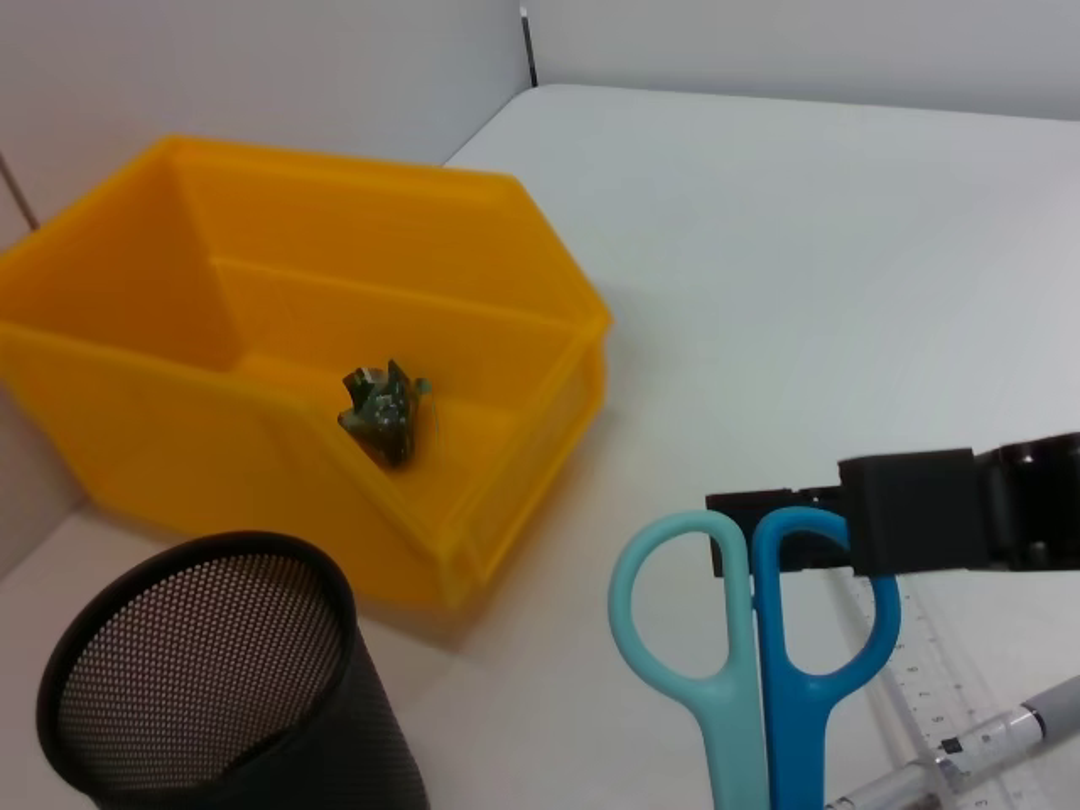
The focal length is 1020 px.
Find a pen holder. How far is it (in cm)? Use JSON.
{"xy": [215, 684], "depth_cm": 32.0}
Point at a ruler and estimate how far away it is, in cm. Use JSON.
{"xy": [932, 684], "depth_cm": 34.0}
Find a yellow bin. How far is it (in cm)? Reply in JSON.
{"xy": [189, 316], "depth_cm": 48.9}
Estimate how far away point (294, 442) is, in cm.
33.0
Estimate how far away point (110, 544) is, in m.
0.452
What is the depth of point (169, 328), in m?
0.480
